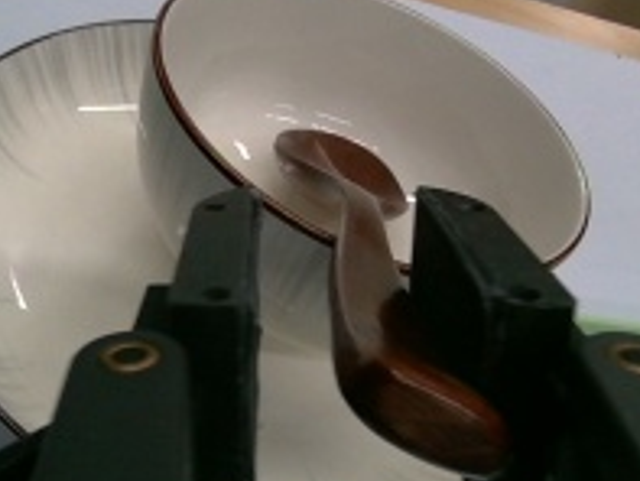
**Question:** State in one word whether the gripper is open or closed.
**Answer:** Open

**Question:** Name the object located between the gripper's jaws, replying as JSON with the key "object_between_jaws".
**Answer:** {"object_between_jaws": "brown spoon"}

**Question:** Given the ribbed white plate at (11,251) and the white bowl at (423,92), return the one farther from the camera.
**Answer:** white bowl

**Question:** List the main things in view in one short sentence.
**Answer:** A brown spoon, a white bowl with a brown rim, a white plate and black gripper jaws are in view.

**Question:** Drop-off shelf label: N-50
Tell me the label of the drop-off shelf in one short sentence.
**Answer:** The drop-off shelf is labelled N-50.

